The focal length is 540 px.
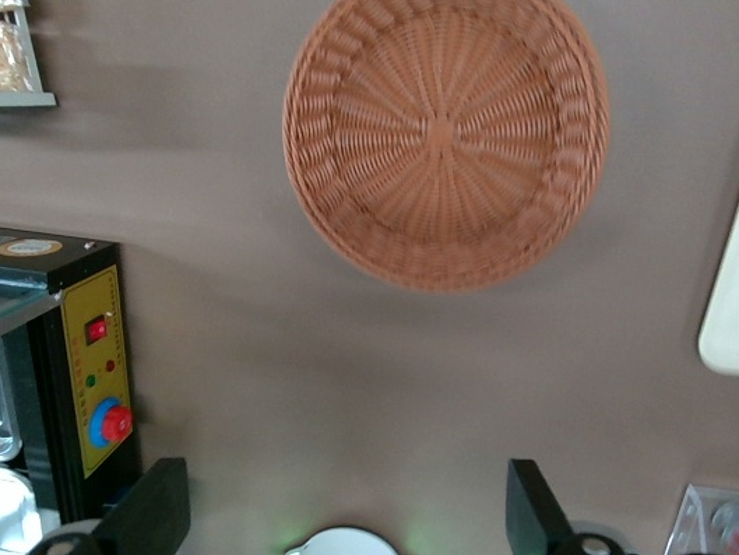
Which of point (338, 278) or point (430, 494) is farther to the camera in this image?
point (430, 494)

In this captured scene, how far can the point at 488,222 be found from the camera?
1.823ft

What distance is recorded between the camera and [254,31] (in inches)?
21.37

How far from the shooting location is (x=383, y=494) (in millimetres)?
694

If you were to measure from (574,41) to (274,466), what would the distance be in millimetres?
593

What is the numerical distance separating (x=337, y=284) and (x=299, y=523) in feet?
1.163

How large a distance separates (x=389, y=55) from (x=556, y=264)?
0.886ft

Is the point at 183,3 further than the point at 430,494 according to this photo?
No

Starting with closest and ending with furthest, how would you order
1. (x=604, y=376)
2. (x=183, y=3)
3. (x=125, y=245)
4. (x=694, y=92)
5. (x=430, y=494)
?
(x=694, y=92)
(x=183, y=3)
(x=604, y=376)
(x=125, y=245)
(x=430, y=494)

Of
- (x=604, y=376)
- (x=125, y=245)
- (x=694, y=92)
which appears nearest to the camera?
(x=694, y=92)

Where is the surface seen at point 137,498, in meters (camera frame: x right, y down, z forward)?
(-0.053, 0.051, 0.124)

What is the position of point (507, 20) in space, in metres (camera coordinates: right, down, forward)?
(0.123, -0.228, 0.482)

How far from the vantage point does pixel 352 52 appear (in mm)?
517

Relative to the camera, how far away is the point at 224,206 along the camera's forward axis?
23.85 inches

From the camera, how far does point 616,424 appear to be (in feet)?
1.996

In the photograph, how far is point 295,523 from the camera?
2.409 feet

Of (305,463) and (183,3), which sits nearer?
(183,3)

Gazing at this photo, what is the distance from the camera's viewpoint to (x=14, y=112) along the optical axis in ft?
2.009

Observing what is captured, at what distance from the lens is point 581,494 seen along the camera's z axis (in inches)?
25.40

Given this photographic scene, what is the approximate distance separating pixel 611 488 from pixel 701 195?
35.8 cm

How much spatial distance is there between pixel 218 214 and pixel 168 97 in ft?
0.426

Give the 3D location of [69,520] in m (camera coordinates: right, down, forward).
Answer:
(-0.341, 0.277, 0.619)

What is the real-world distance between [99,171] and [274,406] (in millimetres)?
338
